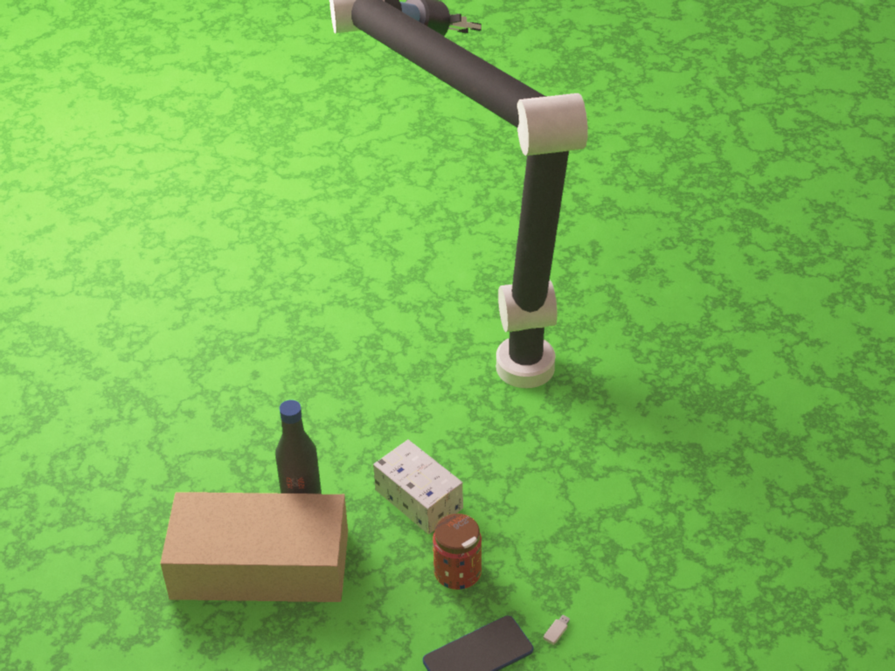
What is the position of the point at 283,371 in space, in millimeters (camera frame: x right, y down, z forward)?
(-270, 60, 2363)

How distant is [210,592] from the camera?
79.68 inches

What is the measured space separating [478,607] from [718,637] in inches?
13.16

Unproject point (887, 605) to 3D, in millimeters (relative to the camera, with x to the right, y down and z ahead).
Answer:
(619, 379, 2017)

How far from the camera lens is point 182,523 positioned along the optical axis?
202.9 cm

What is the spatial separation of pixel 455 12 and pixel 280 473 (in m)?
1.446

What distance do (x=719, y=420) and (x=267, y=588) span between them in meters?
0.764

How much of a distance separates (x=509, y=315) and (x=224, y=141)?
2.869 ft

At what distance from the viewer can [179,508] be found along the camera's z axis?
6.720 ft

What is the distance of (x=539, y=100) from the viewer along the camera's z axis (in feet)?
6.159

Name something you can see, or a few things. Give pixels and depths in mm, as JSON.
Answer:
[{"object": "USB stick", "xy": [557, 630], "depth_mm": 1985}, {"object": "box", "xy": [418, 486], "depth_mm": 2104}]

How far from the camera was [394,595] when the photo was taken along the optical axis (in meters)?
2.039

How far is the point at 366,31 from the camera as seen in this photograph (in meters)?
2.187

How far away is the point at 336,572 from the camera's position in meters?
1.983

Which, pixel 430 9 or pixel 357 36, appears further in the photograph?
pixel 357 36

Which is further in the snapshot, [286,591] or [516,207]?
[516,207]

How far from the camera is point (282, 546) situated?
1.998 m
